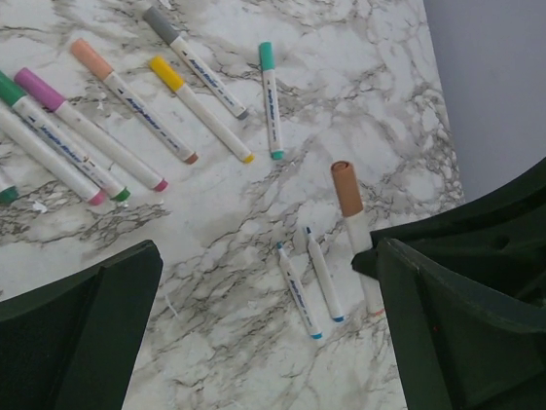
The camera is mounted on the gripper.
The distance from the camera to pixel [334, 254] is 43.7 centimeters.
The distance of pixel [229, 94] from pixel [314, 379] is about 29.9 centimeters.
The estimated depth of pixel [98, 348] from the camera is 10.2 centimeters.
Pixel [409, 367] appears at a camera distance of 11.3 centimeters.
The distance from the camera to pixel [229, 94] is 35.3 centimeters.
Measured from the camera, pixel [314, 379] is 39.8 centimeters away.
